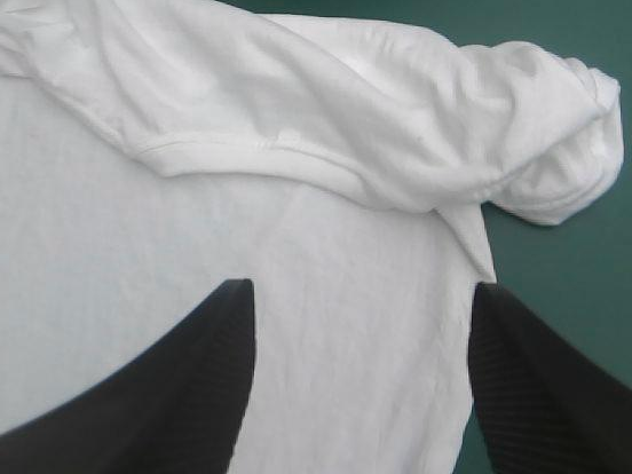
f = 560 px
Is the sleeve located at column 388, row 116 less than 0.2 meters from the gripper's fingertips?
No
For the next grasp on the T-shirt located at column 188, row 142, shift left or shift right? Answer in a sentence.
The T-shirt located at column 188, row 142 lies to the gripper's left.
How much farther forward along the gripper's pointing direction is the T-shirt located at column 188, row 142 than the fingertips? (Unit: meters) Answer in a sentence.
In the pointing direction, the distance still to close between the jaws and the T-shirt located at column 188, row 142 is 0.255 meters.
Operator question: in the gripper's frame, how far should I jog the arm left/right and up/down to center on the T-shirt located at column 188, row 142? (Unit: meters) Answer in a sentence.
Aligning the claw with the T-shirt located at column 188, row 142 in the gripper frame takes 0.113 meters to the left and 0.041 meters down.
